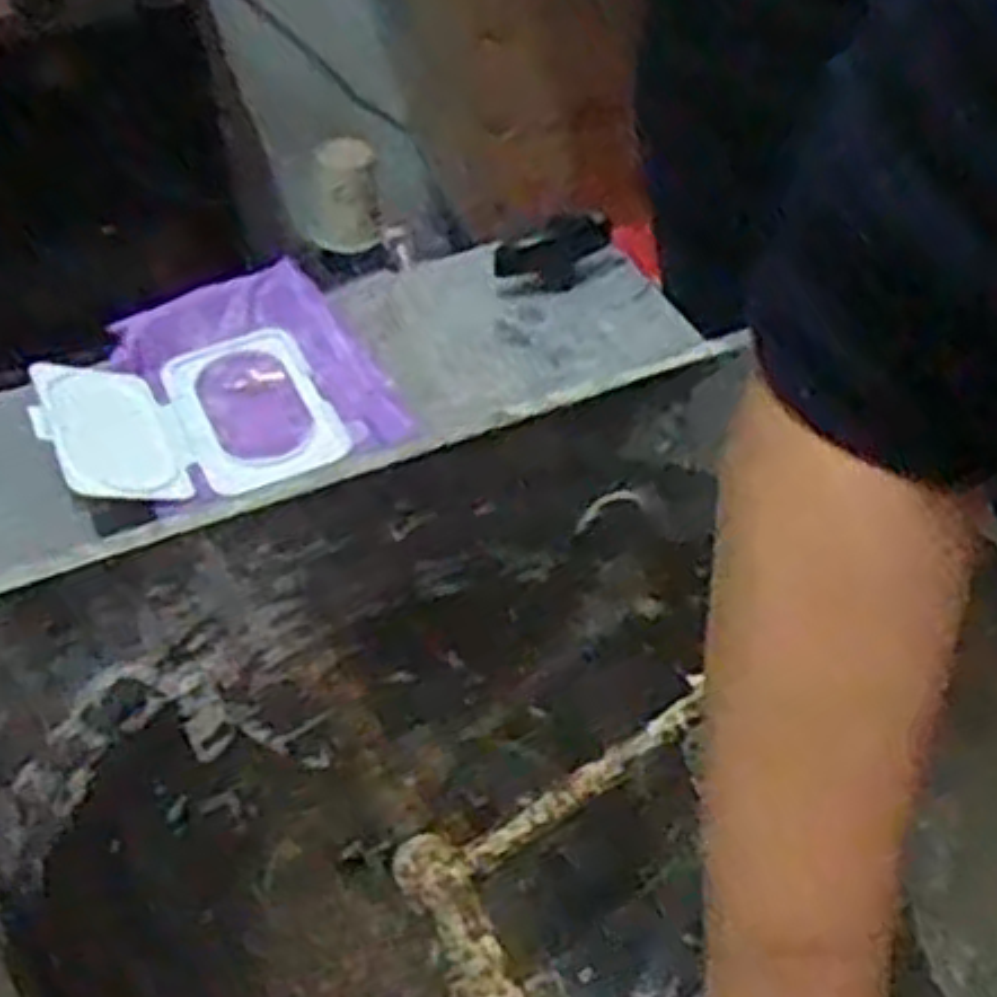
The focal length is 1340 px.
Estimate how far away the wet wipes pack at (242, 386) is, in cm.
57.0
